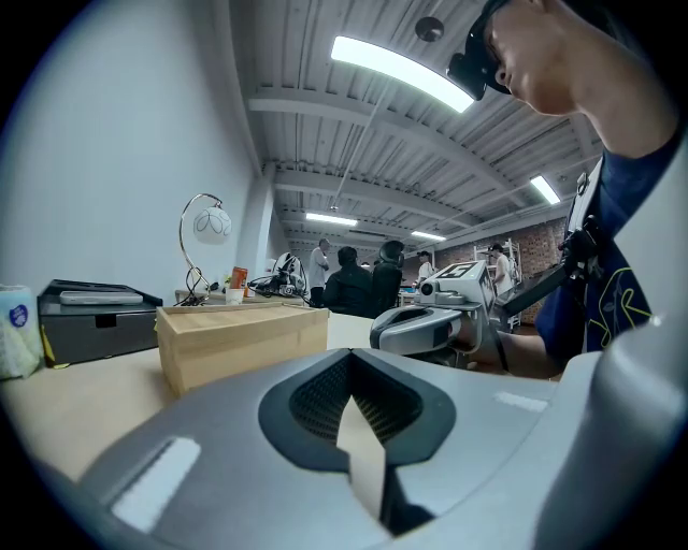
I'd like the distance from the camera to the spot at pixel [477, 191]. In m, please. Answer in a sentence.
The estimated depth of the spot at pixel [477, 191] from the camera is 2.85 meters.
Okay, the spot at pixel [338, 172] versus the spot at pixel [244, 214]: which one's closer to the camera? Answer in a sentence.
Of the spot at pixel [338, 172] and the spot at pixel [244, 214], the shallower in depth is the spot at pixel [244, 214].
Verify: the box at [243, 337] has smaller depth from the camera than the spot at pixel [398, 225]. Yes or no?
Yes
